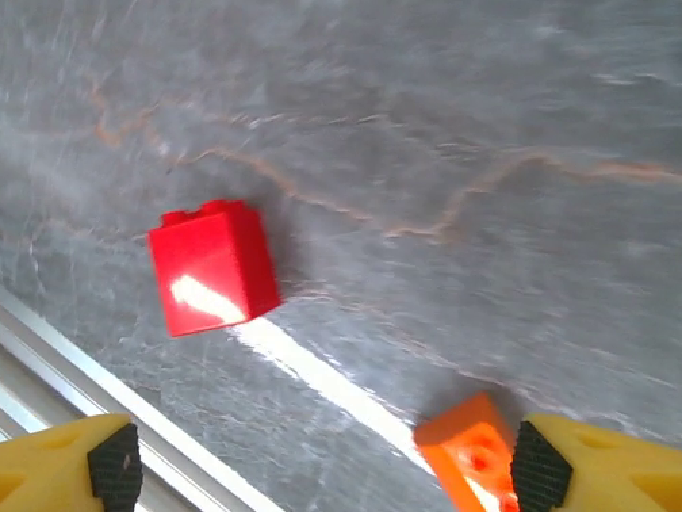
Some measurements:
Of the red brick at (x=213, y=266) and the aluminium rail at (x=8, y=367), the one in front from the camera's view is the red brick.
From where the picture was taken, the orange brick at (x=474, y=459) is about 16.5 cm away.
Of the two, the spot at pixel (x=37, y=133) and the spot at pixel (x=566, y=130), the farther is the spot at pixel (x=37, y=133).
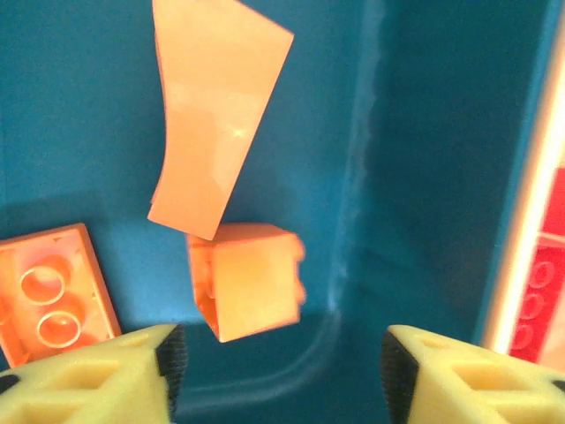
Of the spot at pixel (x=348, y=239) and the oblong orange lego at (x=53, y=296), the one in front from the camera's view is the oblong orange lego at (x=53, y=296).
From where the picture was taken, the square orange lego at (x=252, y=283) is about 11.2 cm away.
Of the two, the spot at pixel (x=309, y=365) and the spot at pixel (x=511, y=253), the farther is the spot at pixel (x=309, y=365).
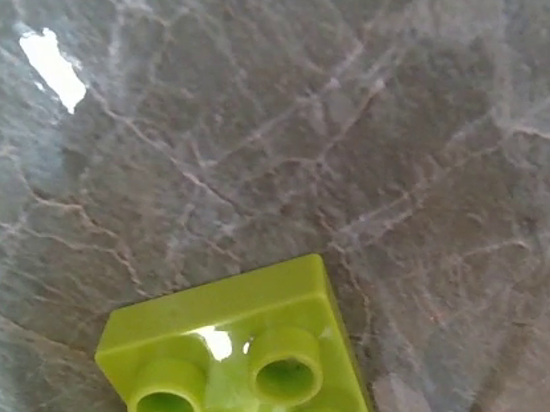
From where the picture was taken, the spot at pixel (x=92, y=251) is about 7.1 cm away.
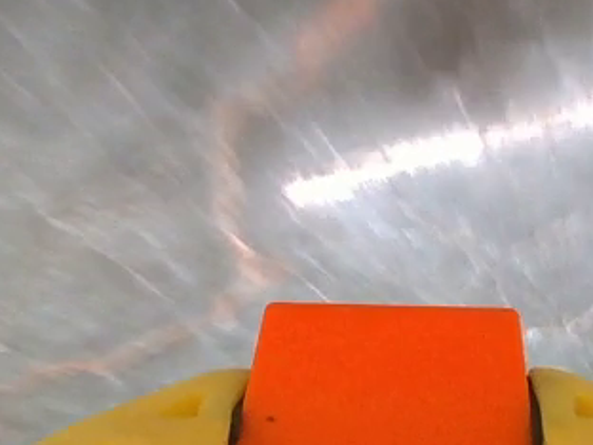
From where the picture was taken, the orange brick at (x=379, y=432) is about 7.9 cm away.
